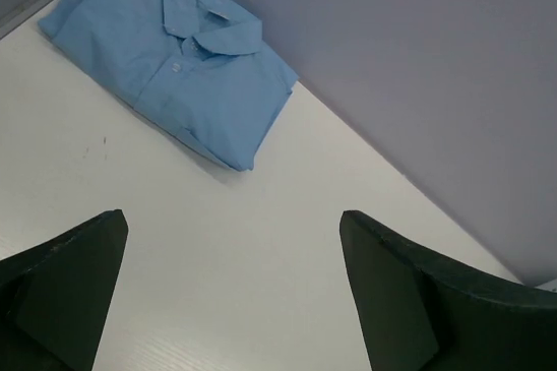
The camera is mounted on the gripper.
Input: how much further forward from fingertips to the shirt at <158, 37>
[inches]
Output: Approximately 14.2 in
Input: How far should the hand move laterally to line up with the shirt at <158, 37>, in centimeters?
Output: Left 10.4 cm
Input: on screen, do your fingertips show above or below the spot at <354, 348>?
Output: Above
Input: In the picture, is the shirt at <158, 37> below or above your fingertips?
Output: Above
